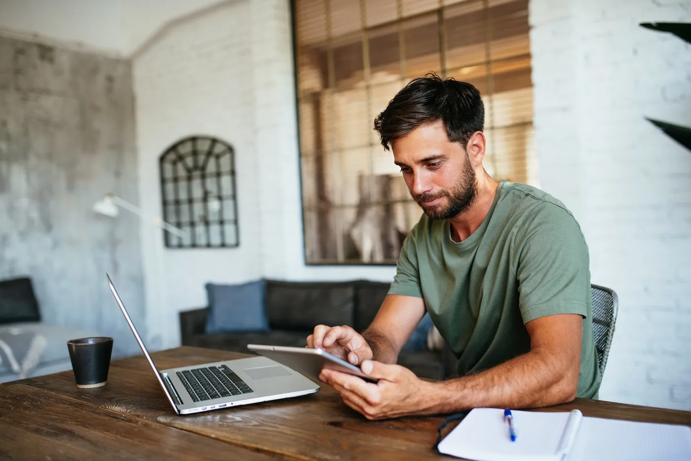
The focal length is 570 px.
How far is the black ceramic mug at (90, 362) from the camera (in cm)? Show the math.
Edges: (90, 337), (90, 388)
Real span parallel to the image plane: about 13.3 cm
Apparent span = 388 - 337 = 51 px
Depth = focal length * real span / apparent span = 570 * 13.3 / 51 = 148.6 cm
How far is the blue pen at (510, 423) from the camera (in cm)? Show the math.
Edges: (506, 409), (514, 441)
Real span parallel to the image plane: about 5.9 cm
Apparent span = sqrt((514 - 506)^2 + (441 - 409)^2) = 33 px
Depth = focal length * real span / apparent span = 570 * 5.9 / 33 = 101.9 cm
